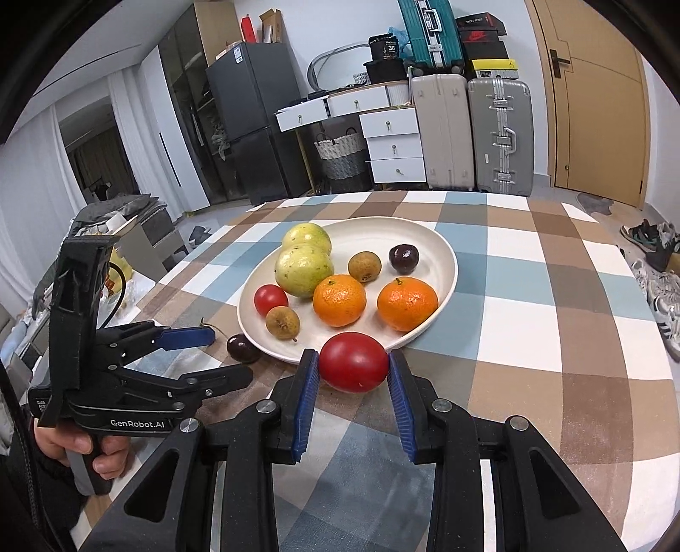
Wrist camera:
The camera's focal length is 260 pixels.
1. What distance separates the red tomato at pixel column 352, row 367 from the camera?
about 11.7 cm
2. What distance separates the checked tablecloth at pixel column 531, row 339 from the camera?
about 18.9 cm
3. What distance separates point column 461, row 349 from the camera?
about 20.4 cm
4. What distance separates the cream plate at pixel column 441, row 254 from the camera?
about 27.2 cm
